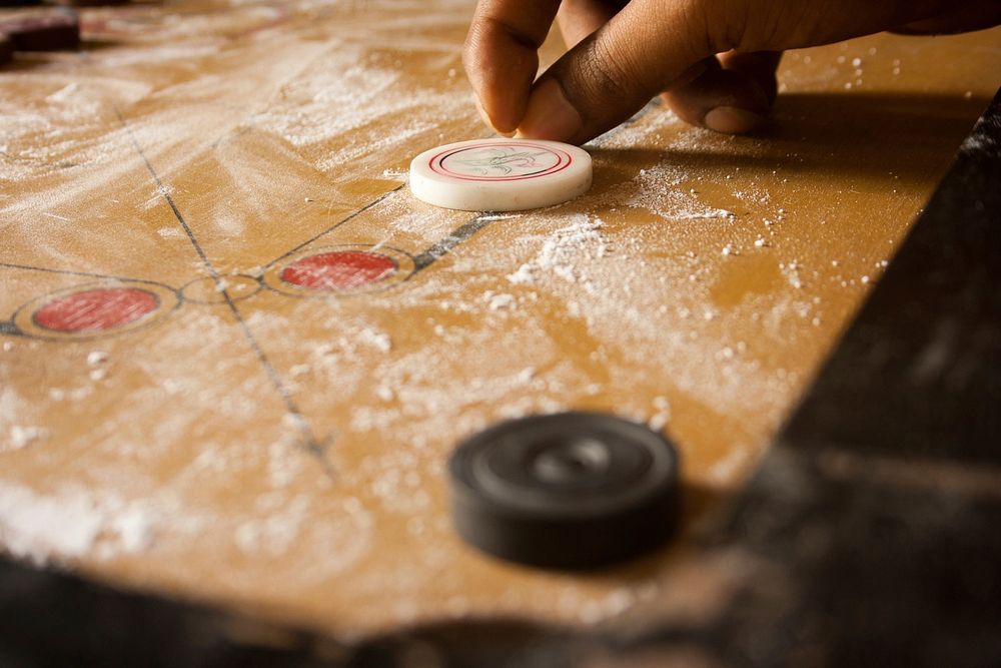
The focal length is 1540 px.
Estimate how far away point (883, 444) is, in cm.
21.5
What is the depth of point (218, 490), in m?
0.229
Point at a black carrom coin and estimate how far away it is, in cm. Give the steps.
Location: (566, 491)
Endpoints: (451, 491), (676, 489)
Apparent size = √((676 - 451)² + (491 - 489)²) = 225 px
Real size ≈ 3.1 cm
Depth = focal length × real size / apparent size = 1540 × 3.1 / 225 = 21.2 cm
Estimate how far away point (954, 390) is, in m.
0.224
